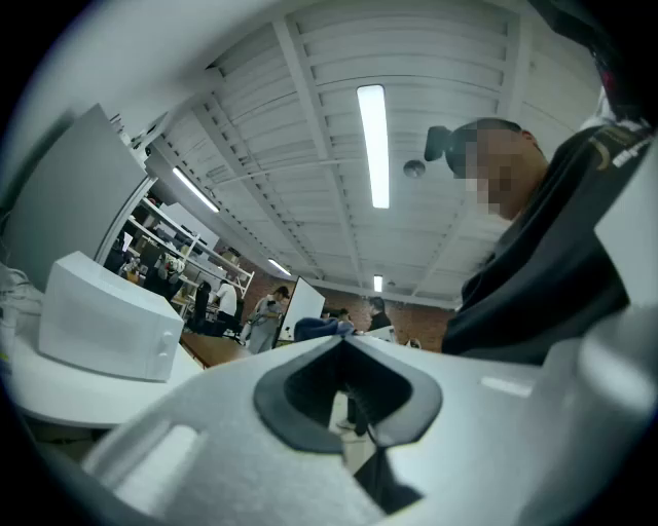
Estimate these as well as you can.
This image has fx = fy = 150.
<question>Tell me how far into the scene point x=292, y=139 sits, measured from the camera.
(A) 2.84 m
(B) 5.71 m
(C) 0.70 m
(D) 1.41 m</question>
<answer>(D) 1.41 m</answer>
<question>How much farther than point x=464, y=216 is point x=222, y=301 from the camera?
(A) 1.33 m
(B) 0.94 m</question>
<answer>(B) 0.94 m</answer>
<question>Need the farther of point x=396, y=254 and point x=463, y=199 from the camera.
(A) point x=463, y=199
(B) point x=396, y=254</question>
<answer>(B) point x=396, y=254</answer>
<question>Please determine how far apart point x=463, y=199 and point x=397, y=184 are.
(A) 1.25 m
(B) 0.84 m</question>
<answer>(B) 0.84 m</answer>
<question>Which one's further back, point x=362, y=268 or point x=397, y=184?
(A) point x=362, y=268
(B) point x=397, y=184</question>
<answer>(A) point x=362, y=268</answer>
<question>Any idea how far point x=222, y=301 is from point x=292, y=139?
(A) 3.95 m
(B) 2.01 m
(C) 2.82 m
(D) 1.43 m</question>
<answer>(C) 2.82 m</answer>
